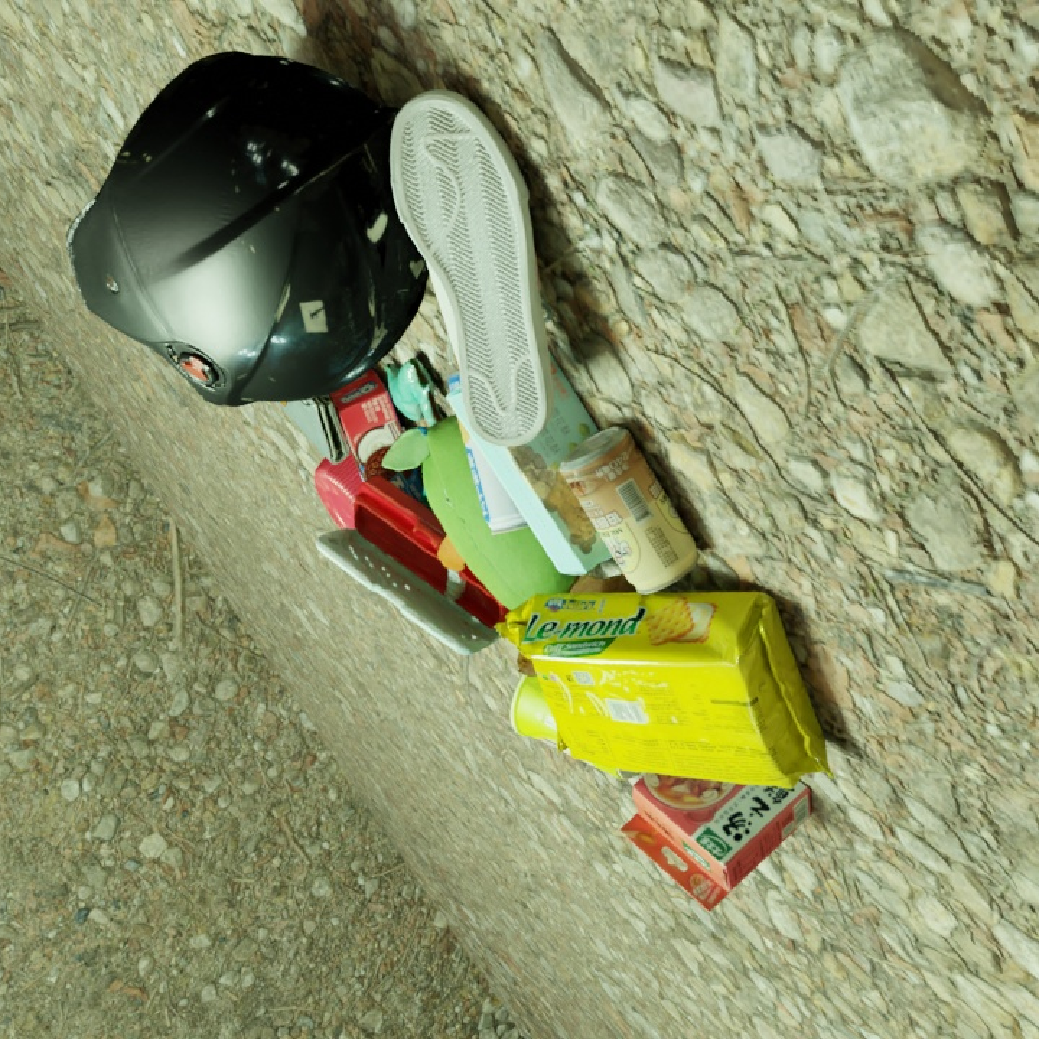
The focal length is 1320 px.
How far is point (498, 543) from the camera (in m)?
1.109
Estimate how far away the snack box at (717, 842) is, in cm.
112.6
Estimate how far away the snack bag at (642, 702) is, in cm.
102.4
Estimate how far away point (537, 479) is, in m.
0.994
